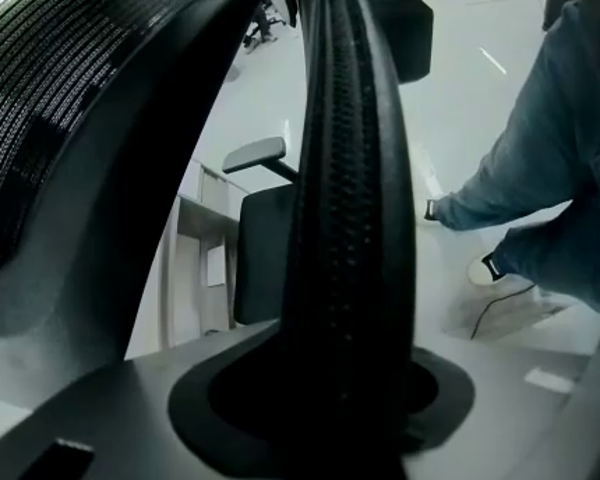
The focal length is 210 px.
Q: Camera distance of the spot at pixel (473, 249)? In inches, please. Digits only.
A: 31.7
Q: depth from camera for the spot at pixel (242, 105)
In inches, please. Digits only.
A: 75.2
Q: Tell me the distance from the viewpoint to the spot at pixel (215, 163). In inches, please. Digits only.
A: 71.7
Q: What's the depth of the spot at pixel (505, 258) in this frame? In inches, please. Digits only.
A: 24.9
Q: In this picture, how far from the camera is the spot at pixel (140, 336)? In inches, please. Digits only.
A: 24.1
Q: Find the depth of the spot at pixel (253, 38). In inches, please. Digits only.
A: 84.5
Q: In this picture, how far from the camera is the spot at pixel (433, 184)? In inches, please. Digits only.
A: 37.5
